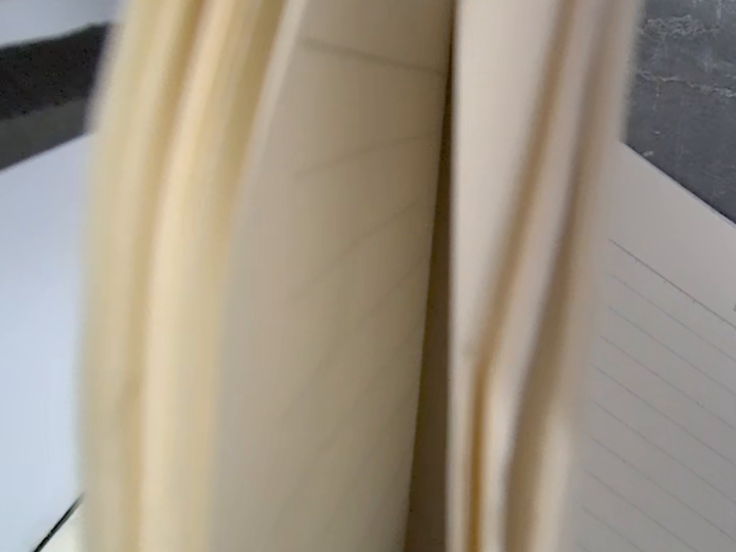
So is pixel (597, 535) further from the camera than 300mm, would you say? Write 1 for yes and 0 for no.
0

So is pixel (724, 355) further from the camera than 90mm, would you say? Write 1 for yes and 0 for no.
1

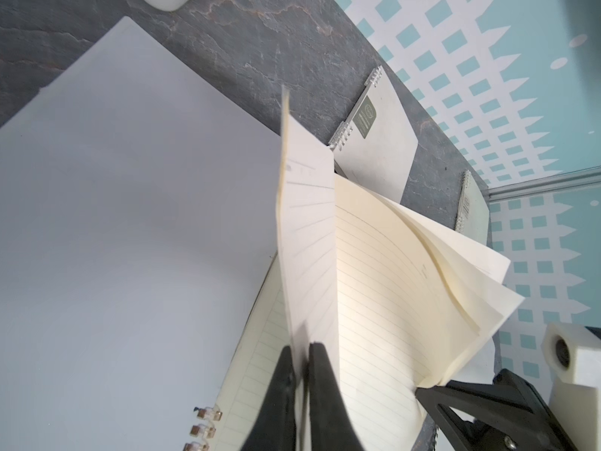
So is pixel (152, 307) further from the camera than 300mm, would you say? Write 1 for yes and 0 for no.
0

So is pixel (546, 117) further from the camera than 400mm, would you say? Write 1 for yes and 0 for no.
1

